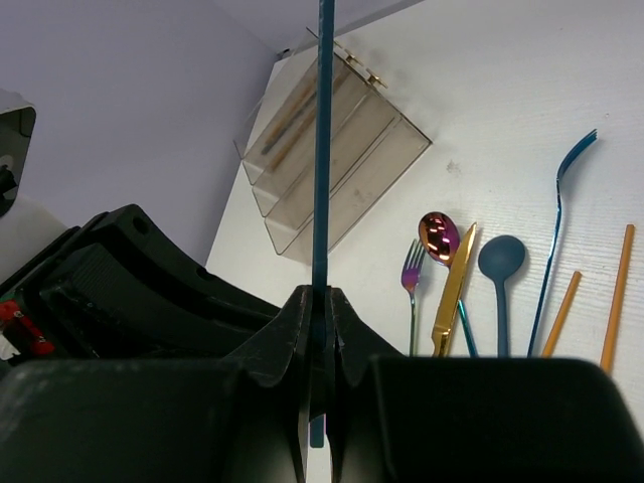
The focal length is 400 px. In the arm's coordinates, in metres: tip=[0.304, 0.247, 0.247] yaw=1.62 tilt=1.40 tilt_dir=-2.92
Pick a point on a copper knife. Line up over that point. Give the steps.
Copper knife: at (444, 324)
Where the gripper would land: (542, 370)
Error right in the image ≈ -0.075 m
Error up in the image ≈ 0.050 m
Image right, in the arm's axes = (cos(yaw), sin(yaw)) = (cos(1.62), sin(1.62)) = (-0.049, 0.999)
Image up, in the arm's axes = (-sin(yaw), cos(yaw)) = (-0.999, -0.049)
Move = error right × image right + error up × image up = -0.075 × (-0.049, 0.999) + 0.050 × (-0.999, -0.049) = (-0.046, -0.077) m
Goal = tip + move = (0.304, 0.247) + (-0.046, -0.077) = (0.258, 0.170) m
Distance to move = √((-0.046)² + (-0.077)²) = 0.090 m
Lined up before moving (within 0.02 m)? 0.090 ≥ 0.02, so no
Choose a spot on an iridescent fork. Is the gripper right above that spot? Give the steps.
Iridescent fork: at (410, 277)
Where the gripper would land: (542, 370)
Error right in the image ≈ -0.098 m
Error up in the image ≈ 0.101 m
Image right, in the arm's axes = (cos(yaw), sin(yaw)) = (cos(1.62), sin(1.62)) = (-0.049, 0.999)
Image up, in the arm's axes = (-sin(yaw), cos(yaw)) = (-0.999, -0.049)
Move = error right × image right + error up × image up = -0.098 × (-0.049, 0.999) + 0.101 × (-0.999, -0.049) = (-0.096, -0.103) m
Goal = tip + move = (0.304, 0.247) + (-0.096, -0.103) = (0.208, 0.144) m
Distance to move = √((-0.096)² + (-0.103)²) = 0.141 m
Lined up (within 0.02 m)? 0.141 ≥ 0.02, so no
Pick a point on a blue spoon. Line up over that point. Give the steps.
Blue spoon: at (501, 257)
Where the gripper would land: (542, 370)
Error right in the image ≈ -0.008 m
Error up in the image ≈ 0.096 m
Image right, in the arm's axes = (cos(yaw), sin(yaw)) = (cos(1.62), sin(1.62)) = (-0.049, 0.999)
Image up, in the arm's axes = (-sin(yaw), cos(yaw)) = (-0.999, -0.049)
Move = error right × image right + error up × image up = -0.008 × (-0.049, 0.999) + 0.096 × (-0.999, -0.049) = (-0.096, -0.013) m
Goal = tip + move = (0.304, 0.247) + (-0.096, -0.013) = (0.208, 0.234) m
Distance to move = √((-0.096)² + (-0.013)²) = 0.097 m
Lined up before moving (within 0.02 m)? 0.097 ≥ 0.02, so no
